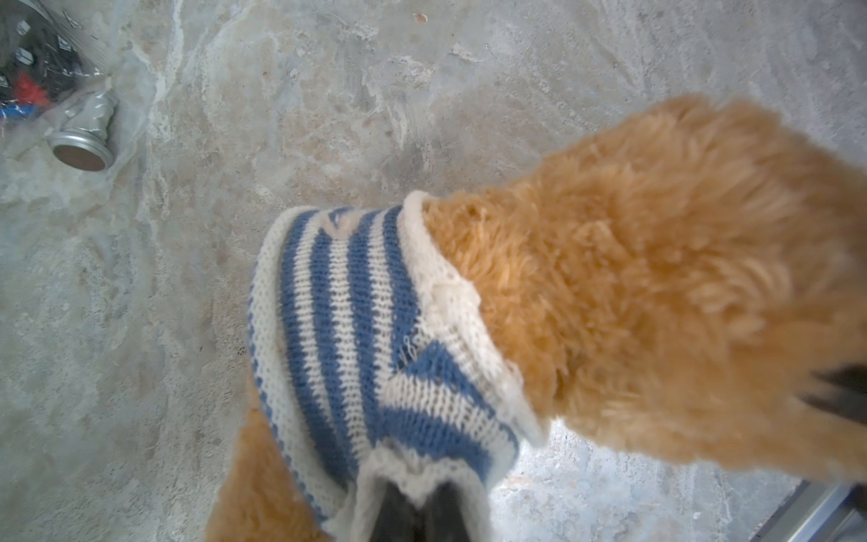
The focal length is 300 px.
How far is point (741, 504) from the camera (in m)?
0.203
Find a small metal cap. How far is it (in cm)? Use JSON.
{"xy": [76, 149], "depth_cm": 19.8}
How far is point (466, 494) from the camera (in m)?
0.068
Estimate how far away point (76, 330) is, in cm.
21.3
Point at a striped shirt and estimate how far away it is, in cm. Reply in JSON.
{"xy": [386, 403], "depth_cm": 7.7}
